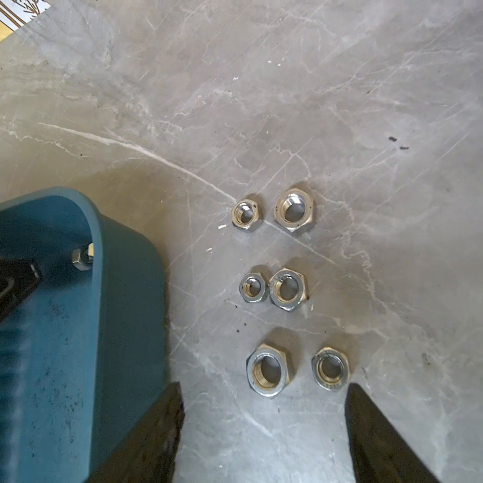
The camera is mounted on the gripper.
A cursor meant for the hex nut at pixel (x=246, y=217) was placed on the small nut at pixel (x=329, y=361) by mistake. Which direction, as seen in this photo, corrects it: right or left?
left
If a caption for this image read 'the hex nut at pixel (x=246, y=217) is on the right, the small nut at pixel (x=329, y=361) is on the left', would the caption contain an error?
yes
